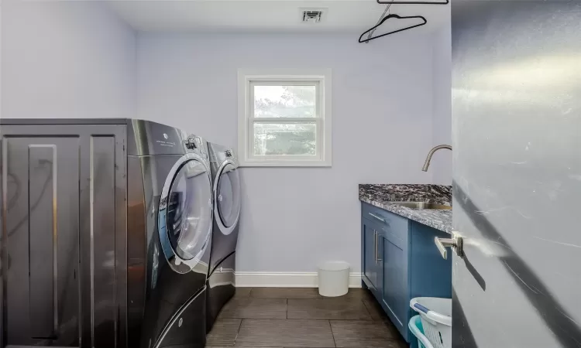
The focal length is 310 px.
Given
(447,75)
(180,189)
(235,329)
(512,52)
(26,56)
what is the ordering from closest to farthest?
1. (512,52)
2. (180,189)
3. (26,56)
4. (235,329)
5. (447,75)

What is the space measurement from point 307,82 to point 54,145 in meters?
2.19

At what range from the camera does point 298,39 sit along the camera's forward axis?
285 cm

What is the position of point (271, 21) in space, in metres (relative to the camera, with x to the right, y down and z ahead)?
(-0.16, -1.31, 2.61)

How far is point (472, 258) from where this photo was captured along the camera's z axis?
2.59 feet

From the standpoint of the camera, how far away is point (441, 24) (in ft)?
8.63

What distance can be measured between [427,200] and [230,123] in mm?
1938

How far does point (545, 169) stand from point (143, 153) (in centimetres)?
118

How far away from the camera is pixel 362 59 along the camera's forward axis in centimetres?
286

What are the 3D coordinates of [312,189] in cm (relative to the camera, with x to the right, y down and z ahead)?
(21, 15, 287)

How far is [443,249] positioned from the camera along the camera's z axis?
88 centimetres

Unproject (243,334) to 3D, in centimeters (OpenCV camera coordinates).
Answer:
(-31, 105, 200)

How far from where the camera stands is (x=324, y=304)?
2.46 metres

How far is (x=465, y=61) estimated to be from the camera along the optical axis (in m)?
0.81

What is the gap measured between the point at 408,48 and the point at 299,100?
44.2 inches

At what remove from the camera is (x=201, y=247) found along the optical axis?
1699 millimetres

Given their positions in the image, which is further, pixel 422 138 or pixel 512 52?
pixel 422 138

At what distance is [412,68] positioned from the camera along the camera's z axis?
2.86 m

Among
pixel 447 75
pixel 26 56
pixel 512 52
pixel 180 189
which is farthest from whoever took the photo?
pixel 447 75

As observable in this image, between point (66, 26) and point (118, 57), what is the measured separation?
564 mm

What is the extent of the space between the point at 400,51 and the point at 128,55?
248 cm
